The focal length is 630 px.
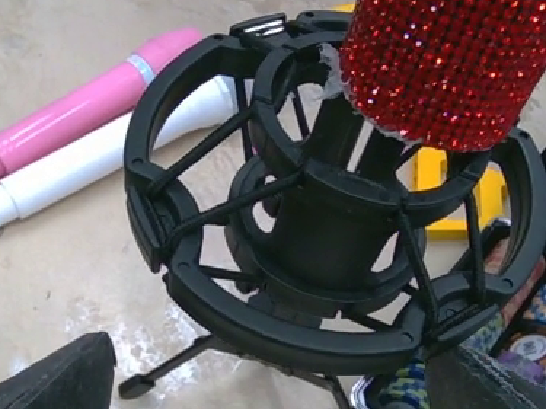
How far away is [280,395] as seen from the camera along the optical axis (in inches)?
15.96

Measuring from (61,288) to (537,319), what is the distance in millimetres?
326

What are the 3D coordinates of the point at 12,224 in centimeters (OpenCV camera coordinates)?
(-18.8, 1.5, 45.5)

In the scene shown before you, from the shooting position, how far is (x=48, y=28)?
0.590 metres

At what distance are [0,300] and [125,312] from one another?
0.272 ft

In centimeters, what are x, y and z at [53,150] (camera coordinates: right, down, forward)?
(-16.4, -4.0, 47.7)

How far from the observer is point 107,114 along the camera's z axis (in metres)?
0.499

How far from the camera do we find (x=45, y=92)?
541 millimetres

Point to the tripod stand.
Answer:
(328,239)

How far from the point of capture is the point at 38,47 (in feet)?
1.881

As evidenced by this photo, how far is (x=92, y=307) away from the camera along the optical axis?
0.424m

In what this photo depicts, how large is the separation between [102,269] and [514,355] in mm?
284

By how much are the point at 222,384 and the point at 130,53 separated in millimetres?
327

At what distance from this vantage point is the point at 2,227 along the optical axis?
1.484 feet

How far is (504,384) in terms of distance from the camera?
10.8cm
